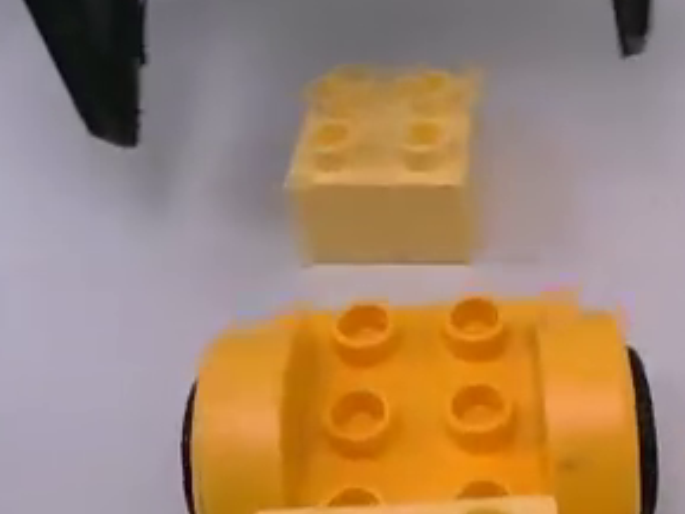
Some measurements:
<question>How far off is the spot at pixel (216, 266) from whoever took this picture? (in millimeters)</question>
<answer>188 millimeters.</answer>
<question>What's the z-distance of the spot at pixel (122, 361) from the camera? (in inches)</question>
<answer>6.8 inches.</answer>
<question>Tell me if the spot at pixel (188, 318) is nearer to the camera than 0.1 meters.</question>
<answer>No.</answer>
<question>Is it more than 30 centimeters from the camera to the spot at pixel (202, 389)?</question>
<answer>No.</answer>
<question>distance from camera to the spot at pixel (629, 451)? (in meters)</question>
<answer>0.111 meters.</answer>
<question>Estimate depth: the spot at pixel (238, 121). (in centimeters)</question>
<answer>22.3 centimeters.</answer>
